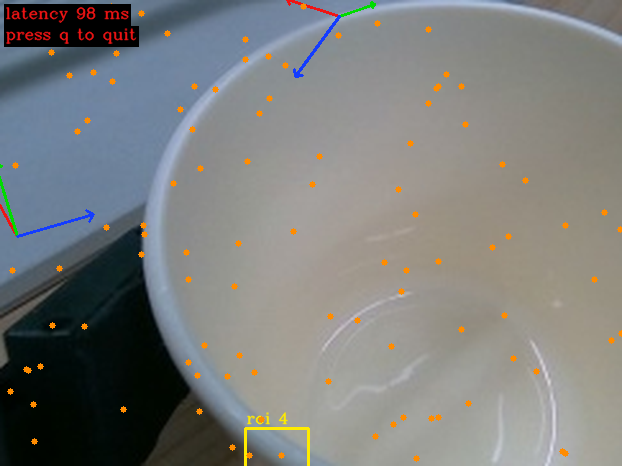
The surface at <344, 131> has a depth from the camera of 107 millimeters.
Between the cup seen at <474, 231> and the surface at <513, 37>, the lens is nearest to the surface at <513, 37>.
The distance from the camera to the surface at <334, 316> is 136 millimeters.
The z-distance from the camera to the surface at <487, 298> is 140 millimeters.
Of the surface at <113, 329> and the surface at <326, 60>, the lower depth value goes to the surface at <113, 329>.
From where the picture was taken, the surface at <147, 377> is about 80 millimeters away.
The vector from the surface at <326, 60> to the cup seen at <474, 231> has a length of 59 millimeters.
